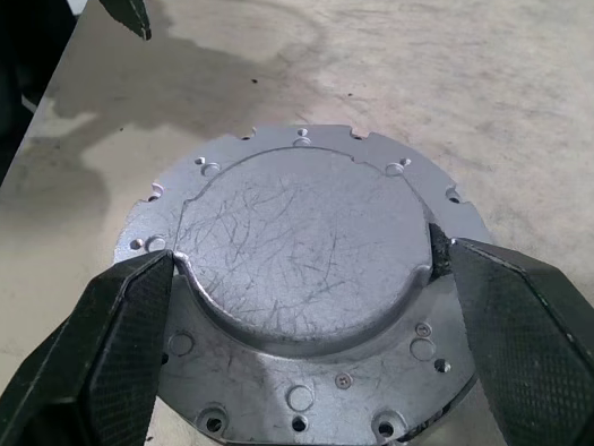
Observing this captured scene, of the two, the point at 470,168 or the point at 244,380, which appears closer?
the point at 244,380

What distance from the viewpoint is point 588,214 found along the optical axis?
0.155 m

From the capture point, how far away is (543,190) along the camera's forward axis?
6.38 inches

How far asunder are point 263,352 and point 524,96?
0.544 feet

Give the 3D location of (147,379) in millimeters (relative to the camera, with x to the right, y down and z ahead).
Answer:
(-27, 29, 80)

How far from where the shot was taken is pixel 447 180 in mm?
120

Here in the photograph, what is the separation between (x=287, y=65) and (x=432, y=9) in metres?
0.089

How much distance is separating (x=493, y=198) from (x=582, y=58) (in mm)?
101

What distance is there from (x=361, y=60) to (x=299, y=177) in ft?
0.407

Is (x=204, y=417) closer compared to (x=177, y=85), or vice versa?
(x=204, y=417)

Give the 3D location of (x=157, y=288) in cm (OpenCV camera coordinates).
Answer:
(-2.9, 1.3, 9.0)

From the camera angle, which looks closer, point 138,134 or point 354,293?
point 354,293

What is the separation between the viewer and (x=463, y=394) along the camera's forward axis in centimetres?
8.8

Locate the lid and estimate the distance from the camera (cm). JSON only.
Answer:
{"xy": [300, 249], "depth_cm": 10.0}

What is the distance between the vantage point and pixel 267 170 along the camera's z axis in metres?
0.115

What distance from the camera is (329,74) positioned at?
0.210 meters

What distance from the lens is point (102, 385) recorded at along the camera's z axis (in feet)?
0.199

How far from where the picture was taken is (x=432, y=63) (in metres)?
0.210
